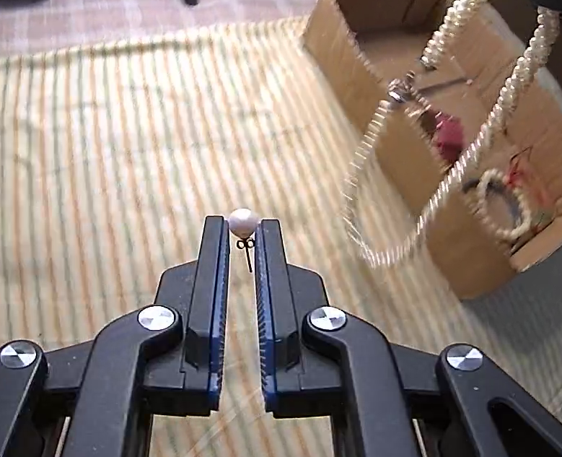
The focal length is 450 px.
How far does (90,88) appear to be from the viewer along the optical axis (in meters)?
0.280

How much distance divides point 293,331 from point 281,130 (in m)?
0.246

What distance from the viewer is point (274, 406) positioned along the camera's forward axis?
78 mm

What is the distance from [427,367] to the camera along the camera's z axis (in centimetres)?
8.0

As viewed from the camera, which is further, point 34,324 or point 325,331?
point 34,324

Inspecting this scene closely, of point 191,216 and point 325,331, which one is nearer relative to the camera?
point 325,331

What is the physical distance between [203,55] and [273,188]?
123mm

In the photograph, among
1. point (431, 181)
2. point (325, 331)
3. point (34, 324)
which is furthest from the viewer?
point (431, 181)

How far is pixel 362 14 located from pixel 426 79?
0.277ft

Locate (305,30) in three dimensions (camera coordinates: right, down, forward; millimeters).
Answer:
(23, -165, 349)

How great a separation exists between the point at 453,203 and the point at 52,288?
0.239 metres

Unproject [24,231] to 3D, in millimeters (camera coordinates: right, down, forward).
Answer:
(-147, 9, 230)

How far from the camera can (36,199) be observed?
9.43 inches

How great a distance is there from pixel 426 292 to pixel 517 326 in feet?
0.293

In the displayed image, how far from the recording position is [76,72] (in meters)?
0.281

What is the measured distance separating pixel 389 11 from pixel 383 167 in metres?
0.169

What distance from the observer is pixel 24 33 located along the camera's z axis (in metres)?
0.283

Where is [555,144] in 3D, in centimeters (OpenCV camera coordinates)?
(25.2, -6.0, 34.6)

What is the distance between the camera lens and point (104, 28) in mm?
308

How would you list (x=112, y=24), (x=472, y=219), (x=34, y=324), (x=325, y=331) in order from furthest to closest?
(x=112, y=24)
(x=472, y=219)
(x=34, y=324)
(x=325, y=331)

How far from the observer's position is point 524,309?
0.310 metres

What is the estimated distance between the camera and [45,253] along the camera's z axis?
230 millimetres

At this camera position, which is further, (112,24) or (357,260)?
(112,24)
